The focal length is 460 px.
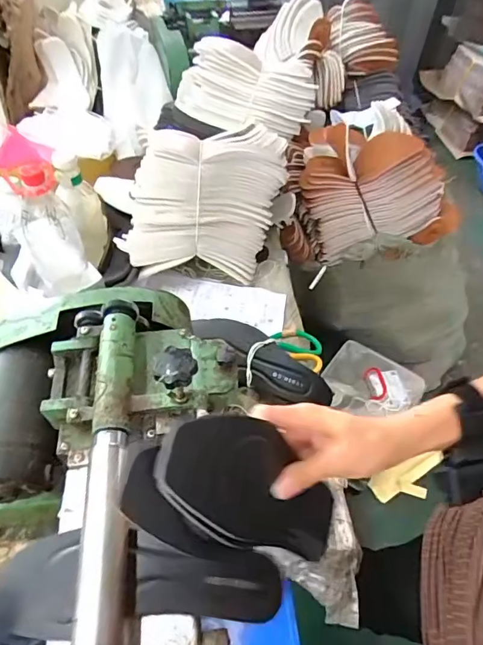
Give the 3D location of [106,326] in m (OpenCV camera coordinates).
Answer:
(-0.144, 0.004, 0.489)

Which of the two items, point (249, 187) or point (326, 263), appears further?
point (326, 263)

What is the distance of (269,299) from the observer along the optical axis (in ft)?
2.861

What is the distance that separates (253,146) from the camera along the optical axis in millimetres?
822

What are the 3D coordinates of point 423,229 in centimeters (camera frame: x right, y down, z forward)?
(37.5, -19.2, 94.7)

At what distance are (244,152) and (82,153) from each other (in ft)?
1.430

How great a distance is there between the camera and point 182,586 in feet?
1.242

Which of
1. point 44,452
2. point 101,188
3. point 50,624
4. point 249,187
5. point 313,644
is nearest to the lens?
point 50,624

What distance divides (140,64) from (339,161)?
56.6 centimetres

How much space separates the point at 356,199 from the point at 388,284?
300 mm

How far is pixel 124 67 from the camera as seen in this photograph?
1.054m

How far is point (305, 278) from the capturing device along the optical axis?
1.143m

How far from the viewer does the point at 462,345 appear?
1.443 metres

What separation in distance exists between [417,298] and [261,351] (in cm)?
67.0

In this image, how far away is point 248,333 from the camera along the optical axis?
736mm

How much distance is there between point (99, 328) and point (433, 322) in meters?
1.064

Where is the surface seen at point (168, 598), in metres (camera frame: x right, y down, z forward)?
(-0.060, 0.224, 0.373)

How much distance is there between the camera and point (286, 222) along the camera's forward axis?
0.985 metres

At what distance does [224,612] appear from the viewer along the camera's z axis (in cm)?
37.7

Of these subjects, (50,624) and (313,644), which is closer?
(50,624)

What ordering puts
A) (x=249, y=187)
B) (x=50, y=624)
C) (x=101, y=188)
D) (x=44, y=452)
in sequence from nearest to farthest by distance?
(x=50, y=624)
(x=44, y=452)
(x=249, y=187)
(x=101, y=188)

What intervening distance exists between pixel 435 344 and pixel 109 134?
107.0 centimetres

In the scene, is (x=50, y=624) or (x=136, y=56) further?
(x=136, y=56)
